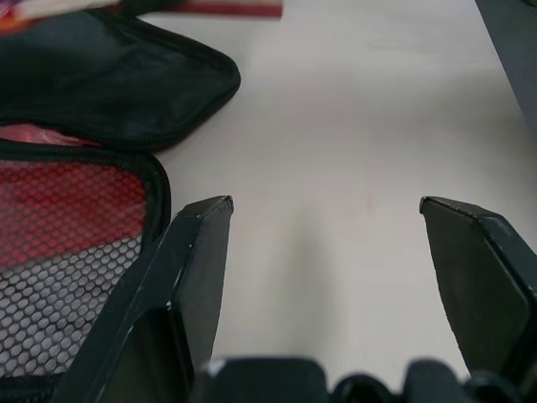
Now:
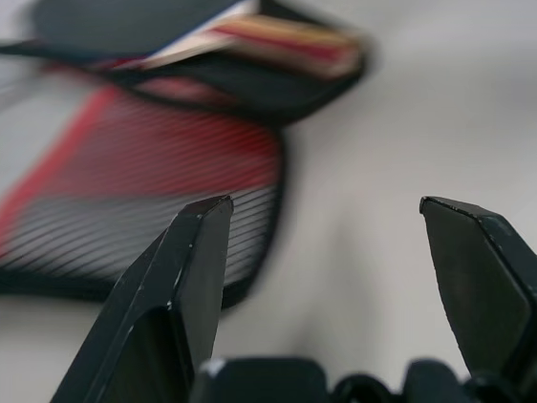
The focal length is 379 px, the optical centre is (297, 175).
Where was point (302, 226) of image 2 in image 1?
hidden
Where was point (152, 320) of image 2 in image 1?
on the gripper
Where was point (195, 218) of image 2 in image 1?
on the gripper
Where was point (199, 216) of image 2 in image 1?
on the gripper
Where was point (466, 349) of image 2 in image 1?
on the gripper
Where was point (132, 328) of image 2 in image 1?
on the gripper
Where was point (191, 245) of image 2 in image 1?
on the gripper
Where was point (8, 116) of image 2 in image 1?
out of view
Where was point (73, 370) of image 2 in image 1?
on the gripper
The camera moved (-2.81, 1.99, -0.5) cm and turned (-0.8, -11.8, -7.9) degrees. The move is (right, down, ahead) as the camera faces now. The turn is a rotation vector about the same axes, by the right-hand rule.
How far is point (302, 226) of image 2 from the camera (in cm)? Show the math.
Match in image 1: hidden, so can't triangulate
Depth ≈ 16.9 cm
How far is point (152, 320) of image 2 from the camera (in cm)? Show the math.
Match in image 1: it moves with the camera, so can't triangulate
Depth ≈ 5.9 cm
